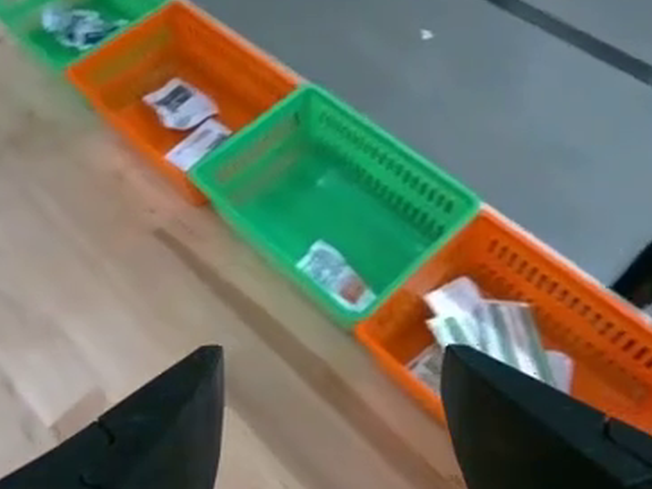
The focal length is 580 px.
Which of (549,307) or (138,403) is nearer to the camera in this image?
(138,403)

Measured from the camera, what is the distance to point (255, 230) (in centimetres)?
34.9

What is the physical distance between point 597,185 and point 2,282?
56.35 inches

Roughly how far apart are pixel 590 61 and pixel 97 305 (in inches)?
67.76

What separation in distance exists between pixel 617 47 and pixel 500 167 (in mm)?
594

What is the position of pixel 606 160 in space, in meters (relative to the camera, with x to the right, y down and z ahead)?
(0.712, -0.213, 1.536)

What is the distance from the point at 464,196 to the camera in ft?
1.179

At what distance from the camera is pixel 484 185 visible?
149.7 cm

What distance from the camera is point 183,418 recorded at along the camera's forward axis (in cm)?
7.5

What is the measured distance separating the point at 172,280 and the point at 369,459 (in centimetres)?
17.6

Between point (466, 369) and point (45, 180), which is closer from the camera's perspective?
point (466, 369)

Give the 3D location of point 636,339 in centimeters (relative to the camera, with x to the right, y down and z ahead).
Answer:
(16.6, 5.1, 32.0)

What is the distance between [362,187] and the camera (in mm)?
425

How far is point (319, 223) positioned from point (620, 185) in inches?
51.59

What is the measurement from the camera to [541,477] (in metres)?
0.073

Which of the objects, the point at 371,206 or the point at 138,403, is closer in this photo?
the point at 138,403

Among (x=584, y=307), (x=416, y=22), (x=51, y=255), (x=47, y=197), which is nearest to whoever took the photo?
(x=584, y=307)

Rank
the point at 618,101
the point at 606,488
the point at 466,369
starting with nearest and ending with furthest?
the point at 606,488 → the point at 466,369 → the point at 618,101

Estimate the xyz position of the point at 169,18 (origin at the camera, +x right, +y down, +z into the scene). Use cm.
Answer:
(-12.7, -18.2, 46.7)

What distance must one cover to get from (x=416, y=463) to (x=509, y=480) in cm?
26.7

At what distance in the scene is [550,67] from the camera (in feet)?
5.652

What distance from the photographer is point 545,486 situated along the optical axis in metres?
0.073

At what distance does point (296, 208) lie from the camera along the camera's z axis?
422 mm
